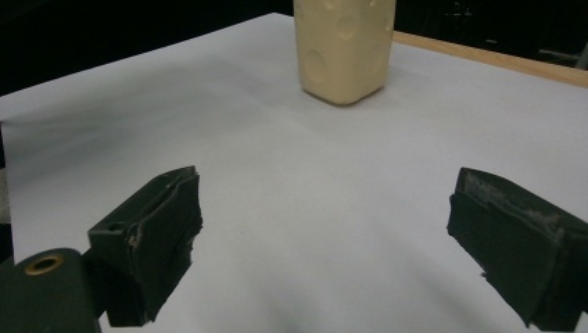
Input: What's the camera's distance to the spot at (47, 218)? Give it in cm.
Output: Looks like 23.9cm.
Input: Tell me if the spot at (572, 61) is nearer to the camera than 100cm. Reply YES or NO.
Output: NO
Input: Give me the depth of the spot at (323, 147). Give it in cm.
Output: It's 27.5cm away.
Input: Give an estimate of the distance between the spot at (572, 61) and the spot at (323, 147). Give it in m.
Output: About 1.859m apart.
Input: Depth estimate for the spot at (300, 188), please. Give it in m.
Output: Depth: 0.238m.
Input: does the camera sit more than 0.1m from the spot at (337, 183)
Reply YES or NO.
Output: YES
